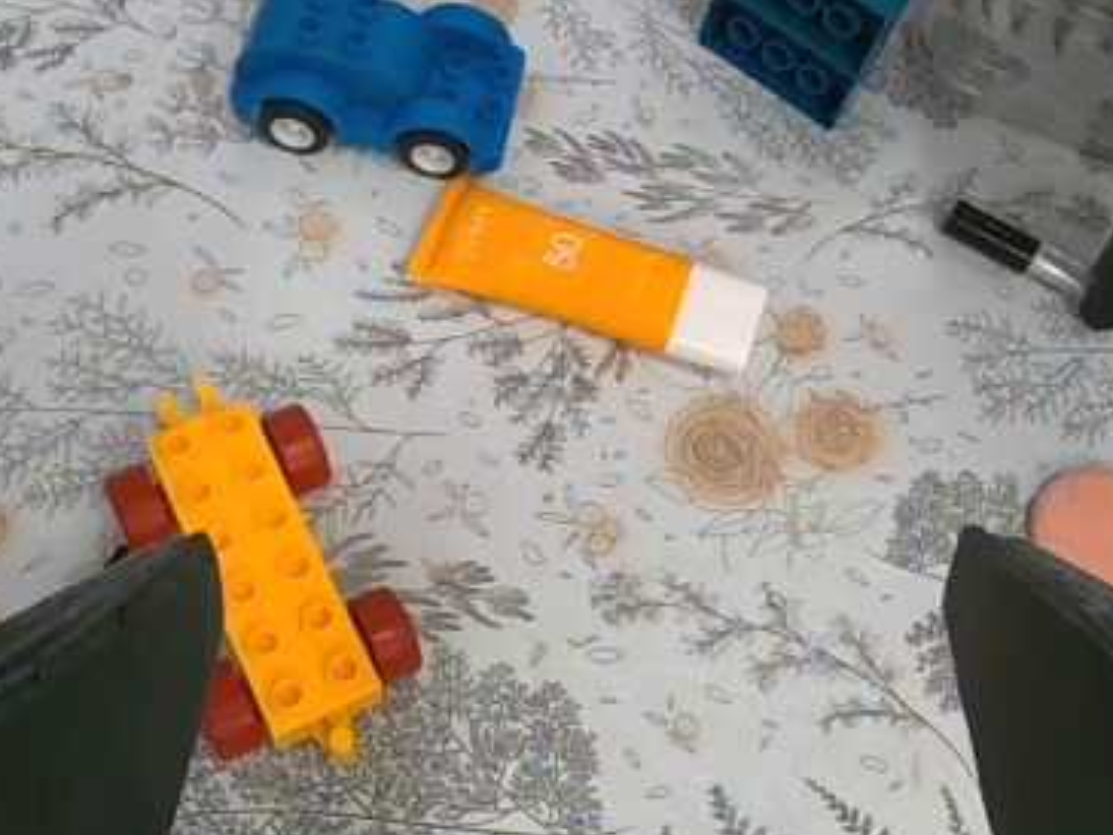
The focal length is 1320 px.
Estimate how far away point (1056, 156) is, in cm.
51.6
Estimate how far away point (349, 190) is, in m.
0.456
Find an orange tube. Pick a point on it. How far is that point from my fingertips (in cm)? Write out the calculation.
Where the fingertips would meet: at (578, 567), depth ≈ 14.9 cm
Orange tube: at (507, 251), depth ≈ 43.7 cm
Ahead = object depth - fingertip depth = 43.7 - 14.9 = 28.8 cm
Right of the fingertips ≈ -2.8 cm
Down from the fingertips ≈ -6.9 cm
Distance = √(ahead² + right² + down²) = √(28.8² + (-2.8)² + (-6.9)²) = 29.7 cm
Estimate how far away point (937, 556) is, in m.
0.432
